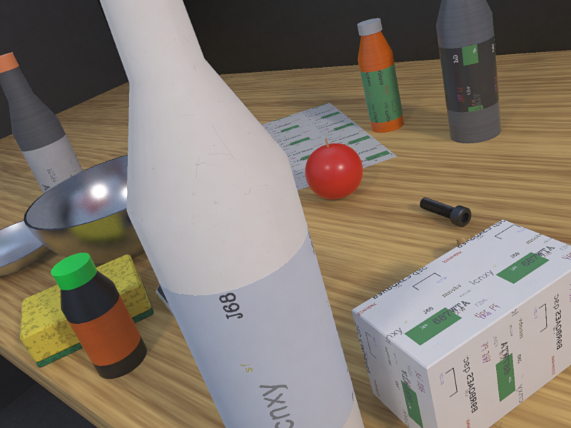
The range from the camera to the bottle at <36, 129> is 679 millimetres.
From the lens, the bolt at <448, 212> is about 492 millimetres away.
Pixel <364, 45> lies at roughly 691 millimetres from the camera.
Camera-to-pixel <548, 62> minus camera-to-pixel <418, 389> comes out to 528 millimetres.
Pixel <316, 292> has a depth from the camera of 253 millimetres.
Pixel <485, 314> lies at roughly 282 millimetres from the camera.
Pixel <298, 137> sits 809 millimetres from the camera.
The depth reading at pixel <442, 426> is 283 millimetres.
